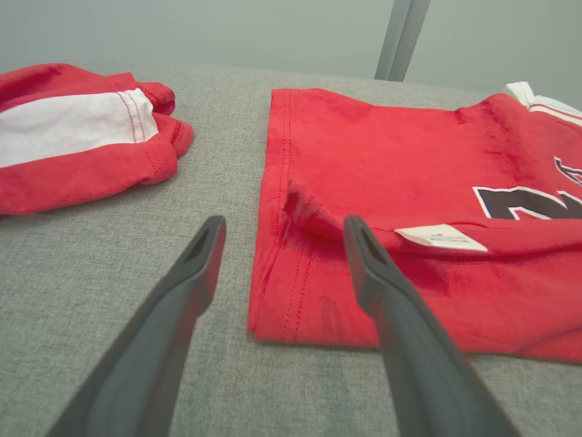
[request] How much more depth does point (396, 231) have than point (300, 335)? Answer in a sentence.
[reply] Relative to point (300, 335), point (396, 231) is further back by 1 inch.
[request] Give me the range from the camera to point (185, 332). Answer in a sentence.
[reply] The distance from the camera to point (185, 332) is 3 inches.
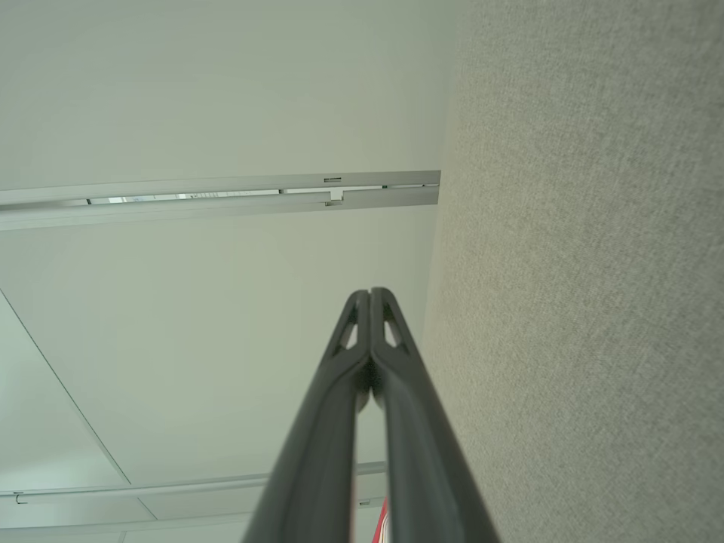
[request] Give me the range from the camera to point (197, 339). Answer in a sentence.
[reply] The distance from the camera to point (197, 339) is 37 inches.
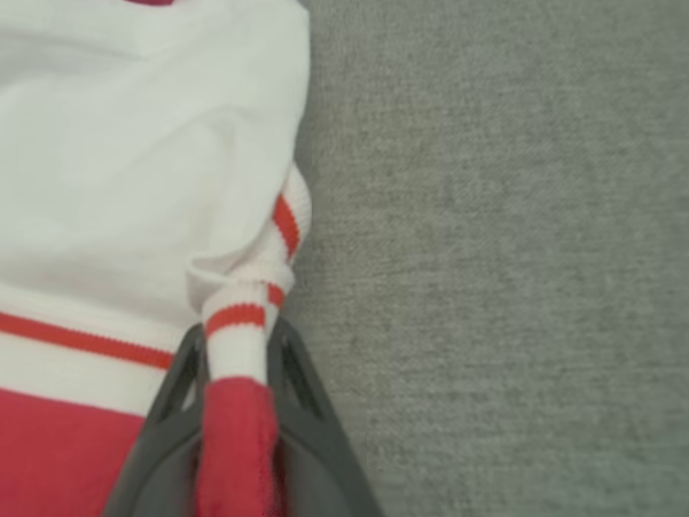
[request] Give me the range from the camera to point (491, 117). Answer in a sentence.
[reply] The distance from the camera to point (491, 117) is 5 inches.
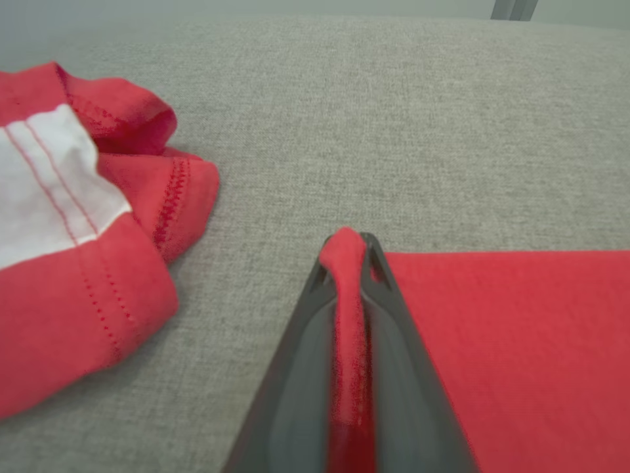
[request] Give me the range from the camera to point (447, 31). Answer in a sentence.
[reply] The distance from the camera to point (447, 31) is 7 inches.
